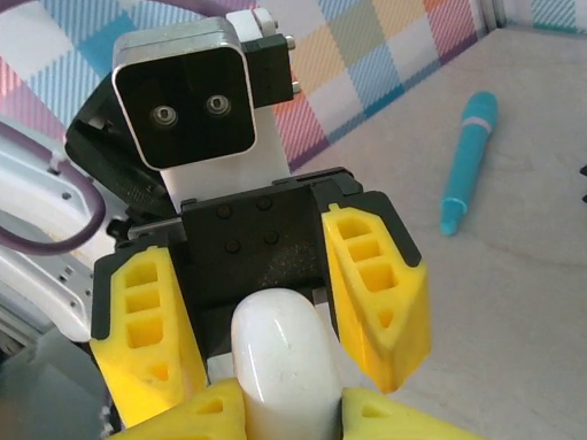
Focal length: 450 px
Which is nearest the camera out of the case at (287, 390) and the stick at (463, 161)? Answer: the case
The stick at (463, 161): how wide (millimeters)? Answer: Looks like 33mm.
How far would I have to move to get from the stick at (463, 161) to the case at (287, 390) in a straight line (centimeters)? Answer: Somewhere around 53.4cm.
